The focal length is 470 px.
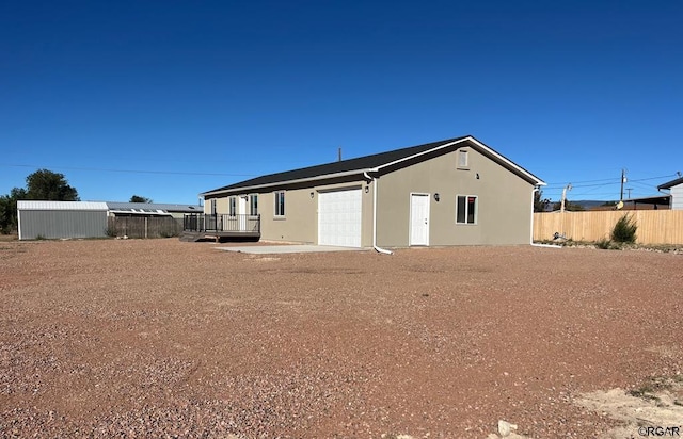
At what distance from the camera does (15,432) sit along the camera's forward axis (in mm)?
2869

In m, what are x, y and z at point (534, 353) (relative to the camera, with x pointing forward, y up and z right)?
(4.49, -1.29, 1.85)

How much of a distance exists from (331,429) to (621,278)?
8432 mm

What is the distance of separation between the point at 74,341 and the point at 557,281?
7.93m

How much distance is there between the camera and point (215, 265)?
11.5 meters

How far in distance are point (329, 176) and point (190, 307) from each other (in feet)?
40.9

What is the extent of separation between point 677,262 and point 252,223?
1799 cm

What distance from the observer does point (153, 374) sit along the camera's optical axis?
3822mm

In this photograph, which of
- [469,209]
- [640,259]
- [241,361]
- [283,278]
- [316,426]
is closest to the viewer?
[316,426]

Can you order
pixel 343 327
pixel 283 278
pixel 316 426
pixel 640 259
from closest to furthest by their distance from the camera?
pixel 316 426 → pixel 343 327 → pixel 283 278 → pixel 640 259

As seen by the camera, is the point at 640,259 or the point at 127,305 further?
the point at 640,259

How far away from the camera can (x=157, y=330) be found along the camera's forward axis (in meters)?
5.14

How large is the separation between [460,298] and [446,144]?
11.6 metres

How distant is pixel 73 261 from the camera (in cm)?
1286

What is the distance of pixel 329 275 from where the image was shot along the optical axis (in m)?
9.62

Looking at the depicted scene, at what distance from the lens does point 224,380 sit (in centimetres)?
373

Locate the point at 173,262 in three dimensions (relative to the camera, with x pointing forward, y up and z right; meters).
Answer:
(12.33, -1.14, -4.43)

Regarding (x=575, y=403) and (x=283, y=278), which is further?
(x=283, y=278)

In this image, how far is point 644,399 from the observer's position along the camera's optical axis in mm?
3480

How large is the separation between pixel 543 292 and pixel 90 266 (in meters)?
10.2

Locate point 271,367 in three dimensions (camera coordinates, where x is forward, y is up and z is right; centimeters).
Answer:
(406, -128, -61)

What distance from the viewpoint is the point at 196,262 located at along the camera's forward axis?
12312 millimetres

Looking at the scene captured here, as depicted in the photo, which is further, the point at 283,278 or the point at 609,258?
the point at 609,258
